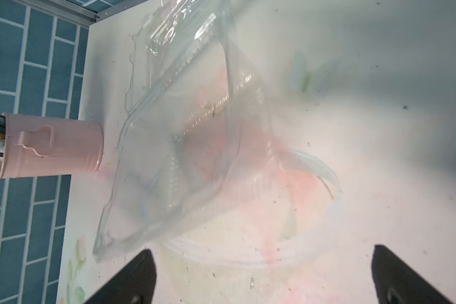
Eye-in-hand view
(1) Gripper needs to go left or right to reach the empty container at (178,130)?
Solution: Left
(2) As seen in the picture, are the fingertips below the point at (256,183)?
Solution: Yes
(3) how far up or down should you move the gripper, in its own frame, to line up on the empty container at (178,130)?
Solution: 3.5 centimetres down
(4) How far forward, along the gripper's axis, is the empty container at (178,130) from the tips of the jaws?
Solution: 18.0 centimetres
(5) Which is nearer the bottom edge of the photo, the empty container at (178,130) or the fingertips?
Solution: The fingertips
